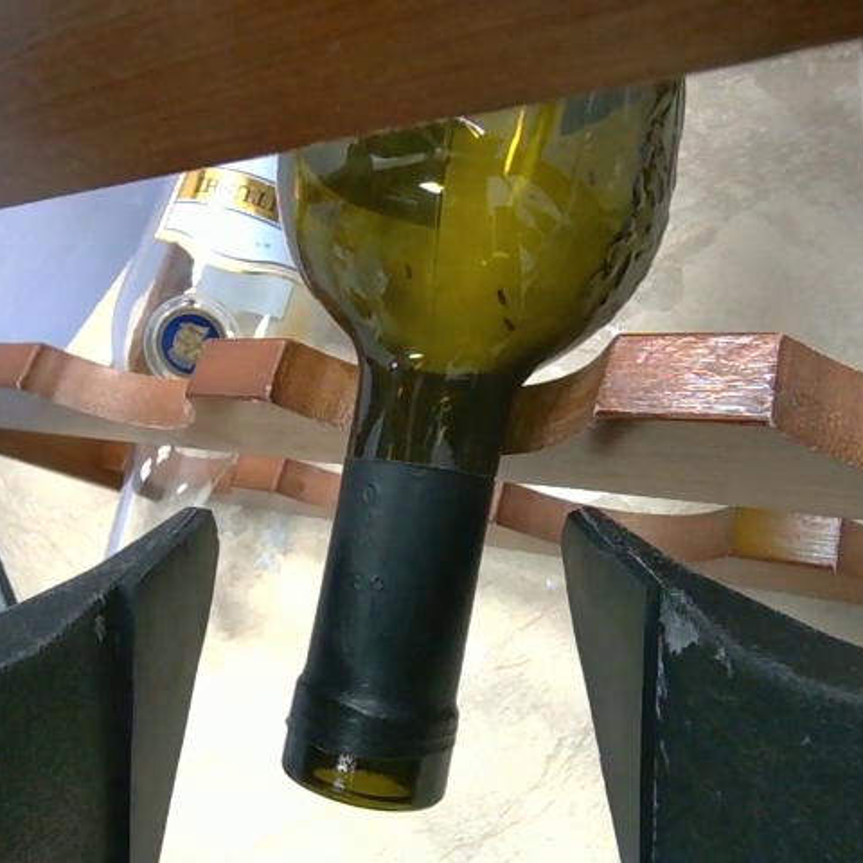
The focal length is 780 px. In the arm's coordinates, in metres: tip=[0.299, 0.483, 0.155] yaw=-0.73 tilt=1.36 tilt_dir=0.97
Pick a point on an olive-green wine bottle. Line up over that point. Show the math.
Olive-green wine bottle: at (475, 223)
Where the gripper would land: (389, 524)
Error right in the picture ≈ 0.036 m
Error up in the picture ≈ 0.035 m
Picture right, in the arm's axes = (cos(yaw), sin(yaw)) = (cos(-0.73), sin(-0.73)) = (0.745, -0.667)
Picture up, in the arm's axes = (-sin(yaw), cos(yaw)) = (0.667, 0.745)
Move = error right × picture right + error up × picture up = 0.036 × (0.745, -0.667) + 0.035 × (0.667, 0.745) = (0.050, 0.002) m
Goal = tip + move = (0.299, 0.483) + (0.050, 0.002) = (0.349, 0.485) m
Distance to move = √(0.050² + 0.002²) = 0.050 m
Lined up to begin with (within 0.02 m)? 0.050 ≥ 0.02, so no
